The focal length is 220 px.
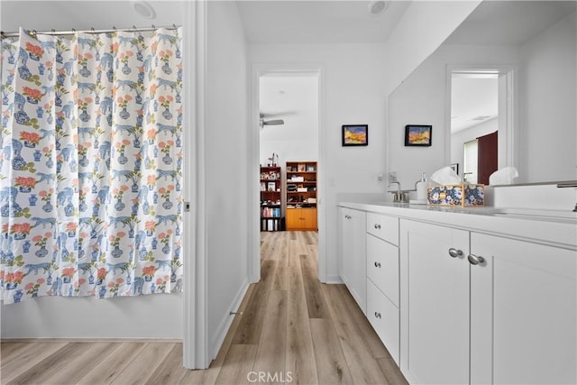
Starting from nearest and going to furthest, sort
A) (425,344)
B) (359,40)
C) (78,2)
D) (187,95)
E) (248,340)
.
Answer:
(425,344) < (187,95) < (248,340) < (78,2) < (359,40)

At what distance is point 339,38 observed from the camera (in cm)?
231

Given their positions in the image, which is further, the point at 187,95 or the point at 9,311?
the point at 9,311

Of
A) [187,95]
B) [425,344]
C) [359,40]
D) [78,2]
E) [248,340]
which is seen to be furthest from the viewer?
[359,40]

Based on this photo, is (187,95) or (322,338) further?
(322,338)

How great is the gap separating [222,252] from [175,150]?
75 centimetres

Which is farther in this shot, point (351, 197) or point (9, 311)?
point (351, 197)

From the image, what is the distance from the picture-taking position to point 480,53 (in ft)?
4.03

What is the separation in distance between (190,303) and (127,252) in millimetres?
627

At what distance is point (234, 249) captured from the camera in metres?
1.82

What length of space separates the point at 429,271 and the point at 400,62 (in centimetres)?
203

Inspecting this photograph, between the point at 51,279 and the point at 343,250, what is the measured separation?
226cm

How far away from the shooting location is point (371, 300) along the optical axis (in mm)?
1456

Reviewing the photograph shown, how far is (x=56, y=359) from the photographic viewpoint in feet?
4.15

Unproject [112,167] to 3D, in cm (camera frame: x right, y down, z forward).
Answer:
(-114, -16, 140)

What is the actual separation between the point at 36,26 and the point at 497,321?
3.15m

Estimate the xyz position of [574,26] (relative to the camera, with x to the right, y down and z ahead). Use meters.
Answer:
(1.07, -0.62, 0.81)

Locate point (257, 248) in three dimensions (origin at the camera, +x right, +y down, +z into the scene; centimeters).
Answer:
(-34, 61, 238)

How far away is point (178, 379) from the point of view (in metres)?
1.11

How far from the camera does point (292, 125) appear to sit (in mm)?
5227

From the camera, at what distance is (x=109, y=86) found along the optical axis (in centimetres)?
143

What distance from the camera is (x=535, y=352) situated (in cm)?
52

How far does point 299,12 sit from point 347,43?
0.69 metres
